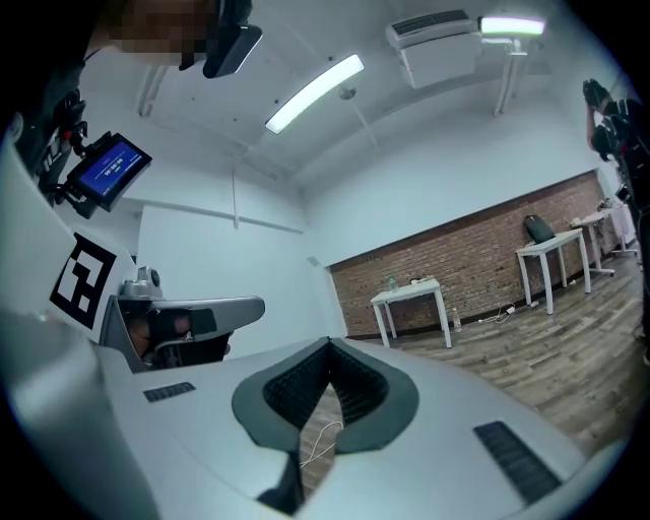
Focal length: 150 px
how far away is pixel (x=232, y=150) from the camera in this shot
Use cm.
approximately 177.7 cm
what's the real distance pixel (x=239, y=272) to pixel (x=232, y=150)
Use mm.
approximately 1857 mm
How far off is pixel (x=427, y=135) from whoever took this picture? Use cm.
approximately 170.9 cm
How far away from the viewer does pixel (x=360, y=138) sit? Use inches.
approximately 80.2 in
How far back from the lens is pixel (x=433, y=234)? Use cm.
approximately 190.8 cm
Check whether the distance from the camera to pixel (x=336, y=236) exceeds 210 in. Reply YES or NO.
NO
